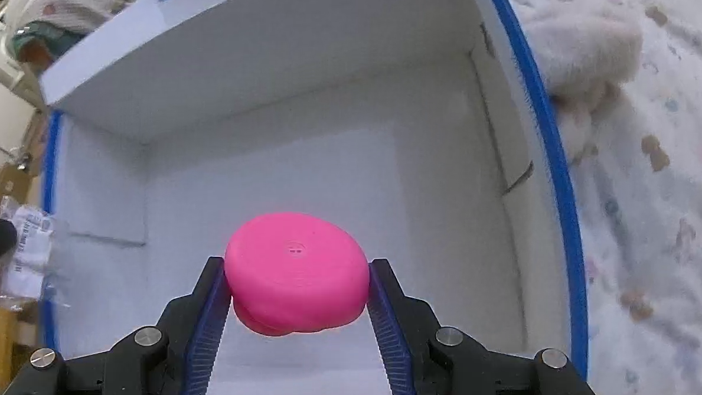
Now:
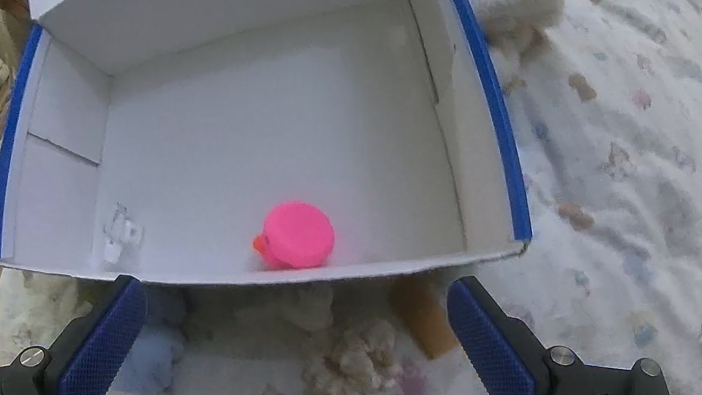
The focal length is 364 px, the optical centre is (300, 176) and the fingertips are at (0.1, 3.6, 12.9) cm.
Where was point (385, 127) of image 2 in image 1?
[448, 220]
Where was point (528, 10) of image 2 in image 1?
[604, 70]
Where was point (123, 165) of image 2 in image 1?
[170, 245]
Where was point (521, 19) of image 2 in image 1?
[596, 79]
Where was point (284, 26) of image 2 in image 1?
[332, 89]
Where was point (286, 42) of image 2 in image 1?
[336, 110]
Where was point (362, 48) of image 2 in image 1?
[421, 120]
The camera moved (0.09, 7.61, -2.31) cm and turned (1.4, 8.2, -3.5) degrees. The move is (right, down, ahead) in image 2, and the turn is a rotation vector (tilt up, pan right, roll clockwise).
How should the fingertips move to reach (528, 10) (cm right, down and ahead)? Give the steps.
Match in image 1: (604, 70)
Lens distortion: too large to triangulate
Depth by eye ≈ 22.4 cm
Right of the camera ≈ 18.1 cm
Down from the camera ≈ -13.2 cm
Offset = (right, down, depth) - fingertips = (18.1, -13.2, 22.4) - (0.1, 3.6, 12.9) = (18.0, -16.8, 9.5) cm
Between the fingers? no
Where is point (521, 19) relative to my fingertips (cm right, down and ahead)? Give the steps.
Match in image 1: (596, 79)
Lens distortion: too large to triangulate
Depth by eye ≈ 23.4 cm
Right of the camera ≈ 17.8 cm
Down from the camera ≈ -12.7 cm
Offset = (right, down, depth) - fingertips = (17.8, -12.7, 23.4) - (0.1, 3.6, 12.9) = (17.7, -16.3, 10.5) cm
Between the fingers? no
